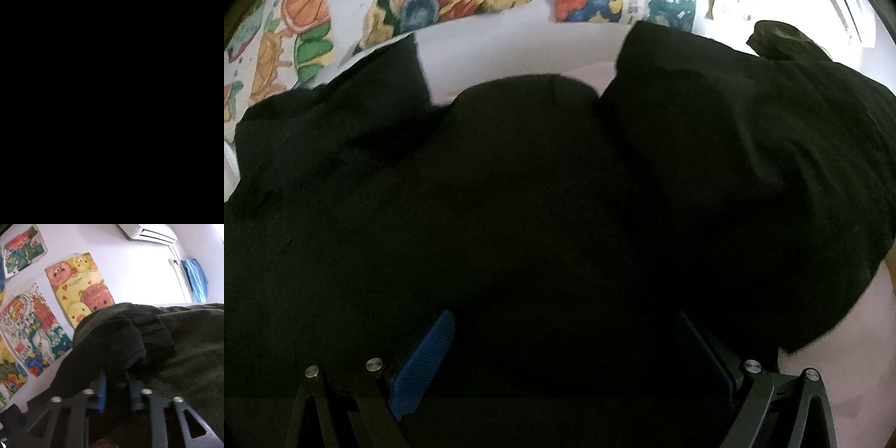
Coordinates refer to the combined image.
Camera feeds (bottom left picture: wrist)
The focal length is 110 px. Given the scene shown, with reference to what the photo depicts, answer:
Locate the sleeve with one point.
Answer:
(111, 344)

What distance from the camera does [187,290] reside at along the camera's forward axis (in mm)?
1092

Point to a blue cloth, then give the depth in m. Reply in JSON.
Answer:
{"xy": [196, 279], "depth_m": 0.983}

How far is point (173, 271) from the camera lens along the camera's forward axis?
2.780ft

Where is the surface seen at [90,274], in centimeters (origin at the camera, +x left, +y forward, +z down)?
(11.3, 45.8, -31.7)

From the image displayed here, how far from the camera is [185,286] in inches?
41.06

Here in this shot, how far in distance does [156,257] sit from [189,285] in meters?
0.895

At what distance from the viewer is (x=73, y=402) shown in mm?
59

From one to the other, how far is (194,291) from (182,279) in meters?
0.325

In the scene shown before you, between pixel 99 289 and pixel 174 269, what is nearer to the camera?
pixel 99 289

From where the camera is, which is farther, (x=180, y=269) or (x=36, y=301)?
(x=180, y=269)

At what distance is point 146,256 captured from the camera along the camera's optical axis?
0.616 meters

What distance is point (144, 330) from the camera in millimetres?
137

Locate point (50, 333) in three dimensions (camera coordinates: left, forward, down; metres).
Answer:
(0.274, 0.411, -0.014)

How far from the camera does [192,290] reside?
1.140 meters

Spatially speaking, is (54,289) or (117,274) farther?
(117,274)

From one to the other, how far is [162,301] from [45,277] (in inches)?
32.15

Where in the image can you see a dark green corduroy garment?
[204,361]

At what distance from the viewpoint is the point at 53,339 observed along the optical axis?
1.380ft

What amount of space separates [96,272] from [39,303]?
12.46 inches

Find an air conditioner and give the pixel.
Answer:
[149, 232]
